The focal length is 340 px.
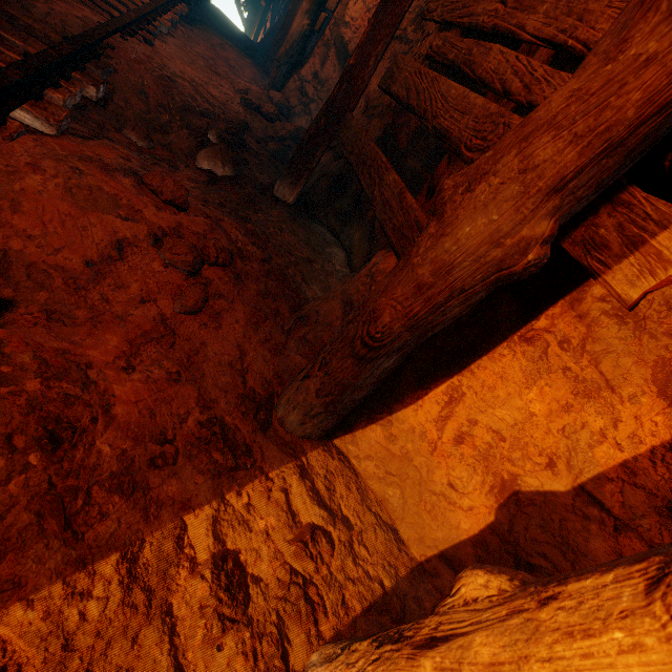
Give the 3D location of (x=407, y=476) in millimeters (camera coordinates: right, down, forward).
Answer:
(355, 692, 1659)

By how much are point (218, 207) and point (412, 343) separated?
202 centimetres

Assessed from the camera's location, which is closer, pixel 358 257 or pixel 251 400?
pixel 251 400

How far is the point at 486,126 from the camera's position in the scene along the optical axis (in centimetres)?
154

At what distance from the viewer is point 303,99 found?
570cm

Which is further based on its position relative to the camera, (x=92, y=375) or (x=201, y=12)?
(x=201, y=12)

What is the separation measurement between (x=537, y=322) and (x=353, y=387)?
83 cm

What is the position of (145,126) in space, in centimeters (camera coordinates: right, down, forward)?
(-166, -182, 292)

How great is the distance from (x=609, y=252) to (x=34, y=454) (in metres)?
1.80

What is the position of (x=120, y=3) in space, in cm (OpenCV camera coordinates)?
(-259, -398, 403)

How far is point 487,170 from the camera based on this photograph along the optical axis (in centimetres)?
107

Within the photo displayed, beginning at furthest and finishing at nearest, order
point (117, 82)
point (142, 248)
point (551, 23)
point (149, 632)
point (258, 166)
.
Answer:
point (258, 166) → point (117, 82) → point (142, 248) → point (551, 23) → point (149, 632)

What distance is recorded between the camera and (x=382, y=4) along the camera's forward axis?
2.56m

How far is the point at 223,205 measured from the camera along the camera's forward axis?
2682 mm

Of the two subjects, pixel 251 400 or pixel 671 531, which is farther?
pixel 251 400

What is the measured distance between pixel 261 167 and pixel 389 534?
3747 mm

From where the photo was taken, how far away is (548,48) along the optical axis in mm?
1409

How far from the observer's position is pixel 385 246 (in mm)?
2053

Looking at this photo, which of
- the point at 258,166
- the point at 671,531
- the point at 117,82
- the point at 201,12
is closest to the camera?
the point at 671,531

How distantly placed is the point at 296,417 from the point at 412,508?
0.72 metres

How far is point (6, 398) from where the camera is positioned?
3.41 feet

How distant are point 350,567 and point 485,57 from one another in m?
2.51

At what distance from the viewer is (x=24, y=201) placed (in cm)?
150
